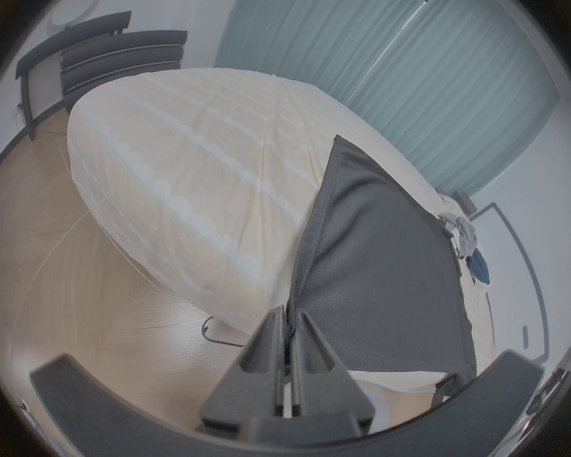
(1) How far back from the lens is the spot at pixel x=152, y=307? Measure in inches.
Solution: Close to 14 in.
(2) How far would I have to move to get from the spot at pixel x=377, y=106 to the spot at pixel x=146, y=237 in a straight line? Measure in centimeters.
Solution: approx 176 cm
